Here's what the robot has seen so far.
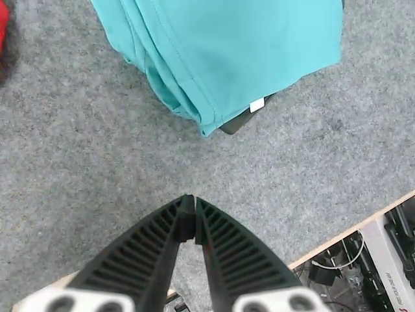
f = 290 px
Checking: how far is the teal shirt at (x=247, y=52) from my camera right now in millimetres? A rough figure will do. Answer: 225 mm
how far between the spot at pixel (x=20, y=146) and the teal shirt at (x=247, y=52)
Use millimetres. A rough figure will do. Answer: 194 mm
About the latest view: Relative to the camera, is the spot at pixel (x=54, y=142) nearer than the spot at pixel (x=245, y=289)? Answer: No
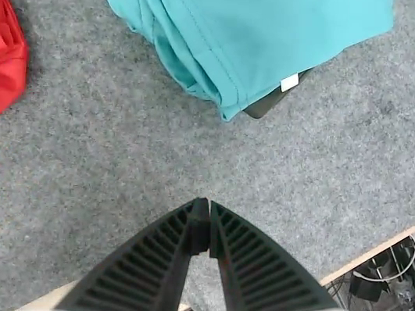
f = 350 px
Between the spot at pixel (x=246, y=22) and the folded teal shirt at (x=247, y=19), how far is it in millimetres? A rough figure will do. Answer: 2 mm
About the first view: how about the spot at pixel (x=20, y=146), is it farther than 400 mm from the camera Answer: No
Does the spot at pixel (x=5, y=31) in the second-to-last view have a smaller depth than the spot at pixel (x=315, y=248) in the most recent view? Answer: Yes
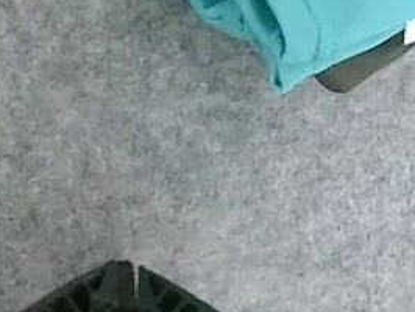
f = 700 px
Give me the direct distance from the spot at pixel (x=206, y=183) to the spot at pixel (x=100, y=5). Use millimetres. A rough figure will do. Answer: 71 mm
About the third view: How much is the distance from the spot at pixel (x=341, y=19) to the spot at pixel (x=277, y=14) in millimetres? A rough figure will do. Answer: 20 mm
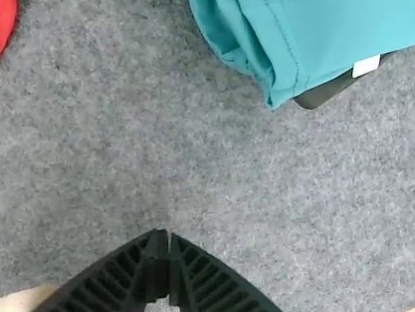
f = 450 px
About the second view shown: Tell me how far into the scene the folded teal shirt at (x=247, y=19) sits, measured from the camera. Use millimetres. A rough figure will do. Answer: 217 mm
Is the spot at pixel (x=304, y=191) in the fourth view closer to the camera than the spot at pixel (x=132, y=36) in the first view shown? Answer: No
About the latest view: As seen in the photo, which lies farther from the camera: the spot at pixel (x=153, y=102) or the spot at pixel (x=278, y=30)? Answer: The spot at pixel (x=153, y=102)
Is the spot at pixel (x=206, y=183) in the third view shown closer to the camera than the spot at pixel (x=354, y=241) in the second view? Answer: Yes
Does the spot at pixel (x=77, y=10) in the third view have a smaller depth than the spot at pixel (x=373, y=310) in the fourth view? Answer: Yes
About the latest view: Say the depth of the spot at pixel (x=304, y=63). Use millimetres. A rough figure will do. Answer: 190 mm
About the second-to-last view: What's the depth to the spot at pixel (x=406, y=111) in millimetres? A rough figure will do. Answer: 259 mm
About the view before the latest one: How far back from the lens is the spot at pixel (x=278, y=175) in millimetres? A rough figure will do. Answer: 253 mm
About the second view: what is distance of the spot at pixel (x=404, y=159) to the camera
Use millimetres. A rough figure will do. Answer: 287 mm
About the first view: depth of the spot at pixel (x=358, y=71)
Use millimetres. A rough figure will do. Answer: 296 mm
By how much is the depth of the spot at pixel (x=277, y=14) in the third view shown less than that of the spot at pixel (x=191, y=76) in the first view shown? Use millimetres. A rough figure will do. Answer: 29 mm
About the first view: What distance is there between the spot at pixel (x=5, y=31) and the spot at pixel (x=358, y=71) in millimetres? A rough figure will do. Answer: 317 mm
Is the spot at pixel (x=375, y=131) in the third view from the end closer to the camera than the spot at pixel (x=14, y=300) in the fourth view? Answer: No
